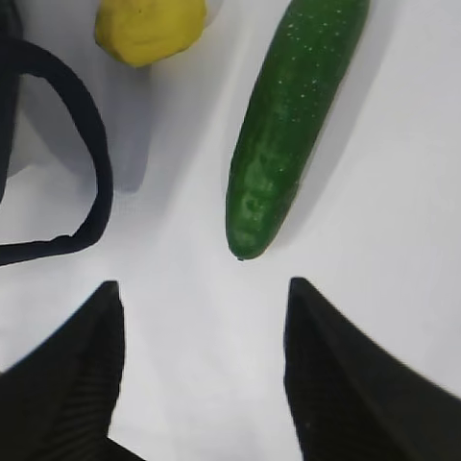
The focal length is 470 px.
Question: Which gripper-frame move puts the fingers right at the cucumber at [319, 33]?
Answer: Estimate: 6.1 centimeters to the right, 5.8 centimeters up and 14.5 centimeters forward.

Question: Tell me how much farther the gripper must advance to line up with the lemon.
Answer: Approximately 17.3 centimeters.

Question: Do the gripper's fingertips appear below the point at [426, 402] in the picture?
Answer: No.

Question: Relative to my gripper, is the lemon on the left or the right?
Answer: I'm going with left.

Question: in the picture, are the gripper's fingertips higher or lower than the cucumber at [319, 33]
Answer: In the picture, the gripper's fingertips appear lower than the cucumber at [319, 33].

